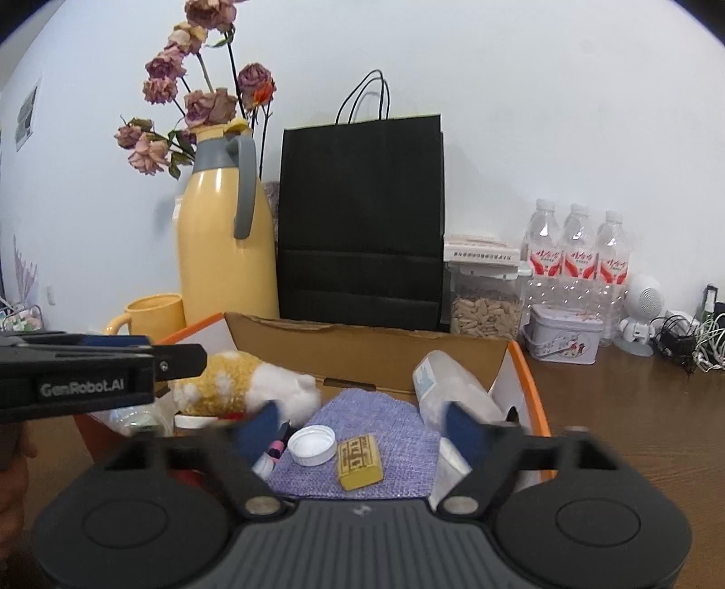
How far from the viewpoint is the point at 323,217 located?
0.483 meters

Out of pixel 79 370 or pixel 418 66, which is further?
pixel 418 66

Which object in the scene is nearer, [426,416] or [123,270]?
[426,416]

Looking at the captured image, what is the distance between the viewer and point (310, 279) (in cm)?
51.4

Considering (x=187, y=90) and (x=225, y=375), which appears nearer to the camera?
(x=225, y=375)

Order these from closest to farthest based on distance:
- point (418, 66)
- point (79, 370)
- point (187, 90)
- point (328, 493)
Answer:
point (79, 370) → point (328, 493) → point (418, 66) → point (187, 90)

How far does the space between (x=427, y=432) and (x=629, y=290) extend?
1.548 feet

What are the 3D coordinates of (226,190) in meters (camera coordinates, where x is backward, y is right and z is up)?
(-0.368, -0.170, 0.169)

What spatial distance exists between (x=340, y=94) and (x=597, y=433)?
0.643 meters

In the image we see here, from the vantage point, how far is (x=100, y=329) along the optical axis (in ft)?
3.035

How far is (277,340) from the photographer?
0.373 metres

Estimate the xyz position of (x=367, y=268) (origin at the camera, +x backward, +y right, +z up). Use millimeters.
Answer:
(-482, 5, 84)

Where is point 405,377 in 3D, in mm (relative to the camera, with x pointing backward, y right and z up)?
(-344, 43, -52)

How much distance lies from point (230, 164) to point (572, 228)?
0.516 m

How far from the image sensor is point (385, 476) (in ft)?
0.525

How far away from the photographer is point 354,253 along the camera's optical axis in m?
0.483

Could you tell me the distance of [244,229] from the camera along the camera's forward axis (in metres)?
0.367

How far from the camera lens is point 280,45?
493mm

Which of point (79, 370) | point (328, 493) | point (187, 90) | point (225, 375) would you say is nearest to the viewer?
point (79, 370)

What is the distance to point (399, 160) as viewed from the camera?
1.375 feet

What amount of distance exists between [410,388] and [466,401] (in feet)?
0.379

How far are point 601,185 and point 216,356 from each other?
0.615 meters

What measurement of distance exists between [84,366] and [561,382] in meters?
0.443
